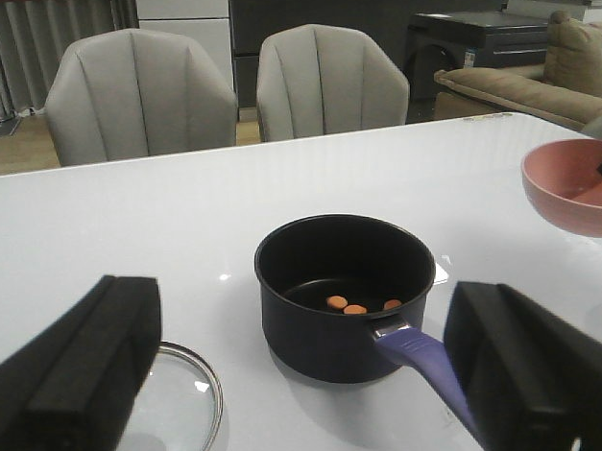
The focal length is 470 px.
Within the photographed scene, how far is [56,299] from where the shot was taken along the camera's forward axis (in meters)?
0.537

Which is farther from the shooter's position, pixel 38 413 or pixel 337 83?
pixel 337 83

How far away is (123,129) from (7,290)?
33.48 inches

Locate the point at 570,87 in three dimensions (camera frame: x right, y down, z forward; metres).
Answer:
(1.022, -0.522, 1.773)

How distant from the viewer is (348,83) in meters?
1.449

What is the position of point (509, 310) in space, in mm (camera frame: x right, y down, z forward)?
(40, 16, 91)

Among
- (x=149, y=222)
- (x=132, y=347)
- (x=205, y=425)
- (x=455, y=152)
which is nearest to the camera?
(x=132, y=347)

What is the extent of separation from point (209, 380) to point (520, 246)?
435 millimetres

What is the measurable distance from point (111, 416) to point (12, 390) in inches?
0.65

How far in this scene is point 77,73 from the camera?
47.63 inches

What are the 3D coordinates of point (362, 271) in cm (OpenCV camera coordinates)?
(6.9, 5.1, 53.4)

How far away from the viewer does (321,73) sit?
144.4cm

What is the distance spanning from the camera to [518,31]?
6.512 ft

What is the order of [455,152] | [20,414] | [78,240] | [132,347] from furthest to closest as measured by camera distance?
[455,152], [78,240], [132,347], [20,414]

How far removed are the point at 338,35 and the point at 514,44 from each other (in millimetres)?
1004

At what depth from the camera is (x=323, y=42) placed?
1430 mm

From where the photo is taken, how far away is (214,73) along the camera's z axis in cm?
130.4

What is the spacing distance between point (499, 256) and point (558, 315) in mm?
114

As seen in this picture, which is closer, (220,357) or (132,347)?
(132,347)

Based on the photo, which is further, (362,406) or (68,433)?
(362,406)

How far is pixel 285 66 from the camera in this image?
4.516 ft

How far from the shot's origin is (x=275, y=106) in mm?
1325

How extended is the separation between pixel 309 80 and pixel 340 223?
1.012m
